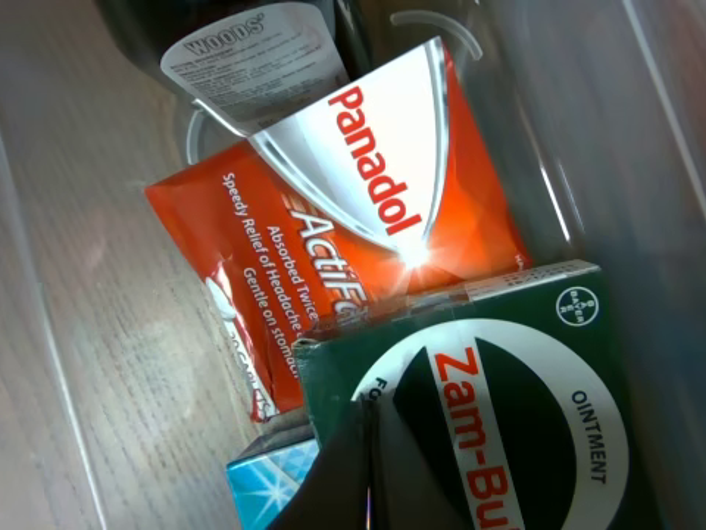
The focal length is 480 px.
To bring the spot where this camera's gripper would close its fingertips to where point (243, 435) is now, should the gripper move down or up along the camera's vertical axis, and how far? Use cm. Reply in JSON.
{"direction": "down", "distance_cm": 2.2}

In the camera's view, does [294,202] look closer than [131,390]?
Yes

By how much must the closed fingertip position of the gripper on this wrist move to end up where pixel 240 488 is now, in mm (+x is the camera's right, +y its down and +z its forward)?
(-32, 22, 27)

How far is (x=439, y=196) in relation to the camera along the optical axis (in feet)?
0.356

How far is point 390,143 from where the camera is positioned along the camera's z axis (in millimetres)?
110

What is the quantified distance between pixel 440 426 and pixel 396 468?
2.2cm

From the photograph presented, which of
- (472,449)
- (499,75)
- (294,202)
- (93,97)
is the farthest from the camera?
(93,97)

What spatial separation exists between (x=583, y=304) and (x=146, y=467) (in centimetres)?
15.0

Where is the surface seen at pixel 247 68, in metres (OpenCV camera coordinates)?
(-0.023, -0.044, 0.106)

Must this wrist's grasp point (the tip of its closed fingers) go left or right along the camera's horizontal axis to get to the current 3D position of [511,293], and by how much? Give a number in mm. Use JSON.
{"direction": "right", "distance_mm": 26}

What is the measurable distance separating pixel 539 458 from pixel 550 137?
0.099 meters

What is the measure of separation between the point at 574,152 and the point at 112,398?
17.3cm

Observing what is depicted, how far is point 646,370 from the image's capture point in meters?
0.140

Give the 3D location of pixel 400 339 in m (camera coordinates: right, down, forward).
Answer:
(0.009, 0.014, 0.087)

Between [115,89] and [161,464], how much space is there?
5.12 inches

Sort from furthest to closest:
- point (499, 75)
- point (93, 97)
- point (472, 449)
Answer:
1. point (93, 97)
2. point (499, 75)
3. point (472, 449)

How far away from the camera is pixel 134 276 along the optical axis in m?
0.166

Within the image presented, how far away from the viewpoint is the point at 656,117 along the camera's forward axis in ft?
0.463

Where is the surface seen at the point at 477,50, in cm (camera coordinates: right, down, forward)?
(4.0, -6.8, 14.9)

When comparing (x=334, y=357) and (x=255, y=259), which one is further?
(x=255, y=259)

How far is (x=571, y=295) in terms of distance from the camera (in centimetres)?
8.5

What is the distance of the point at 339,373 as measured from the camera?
89mm

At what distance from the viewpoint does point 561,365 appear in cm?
8.6

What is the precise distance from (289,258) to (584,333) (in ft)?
0.216

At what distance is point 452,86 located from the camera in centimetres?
11.0

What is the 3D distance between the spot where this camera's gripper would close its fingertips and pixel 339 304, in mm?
31

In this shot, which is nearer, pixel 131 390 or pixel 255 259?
pixel 255 259
